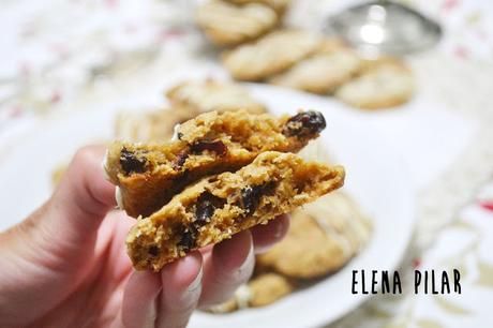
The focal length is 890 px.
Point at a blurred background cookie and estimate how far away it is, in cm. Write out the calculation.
Pixel: (319, 239)
Edge pixels: (264, 267), (360, 212)
Size in the image = √((360 - 264)² + (267 - 212)²) = 111 px
Physical size ≈ 5.0 cm
Depth = focal length × physical size / size in the image = 890 × 5.0 / 111 = 40.1 cm
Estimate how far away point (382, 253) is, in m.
0.387
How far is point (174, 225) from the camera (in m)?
0.277
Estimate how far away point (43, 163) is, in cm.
46.2
